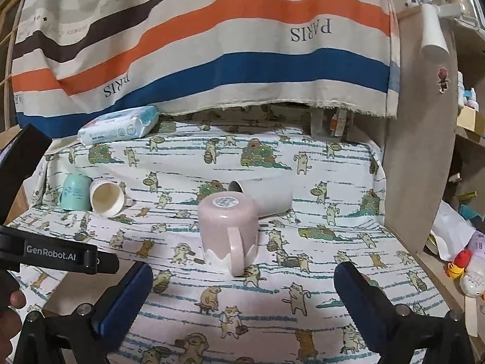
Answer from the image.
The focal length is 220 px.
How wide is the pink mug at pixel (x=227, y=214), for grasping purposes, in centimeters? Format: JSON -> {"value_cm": 7.7}
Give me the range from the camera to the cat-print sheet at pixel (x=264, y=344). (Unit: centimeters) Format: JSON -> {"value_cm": 19.0}
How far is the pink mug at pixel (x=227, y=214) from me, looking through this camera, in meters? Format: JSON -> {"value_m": 0.269}
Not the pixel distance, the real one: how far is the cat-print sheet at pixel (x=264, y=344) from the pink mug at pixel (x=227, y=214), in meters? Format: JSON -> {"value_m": 0.159}
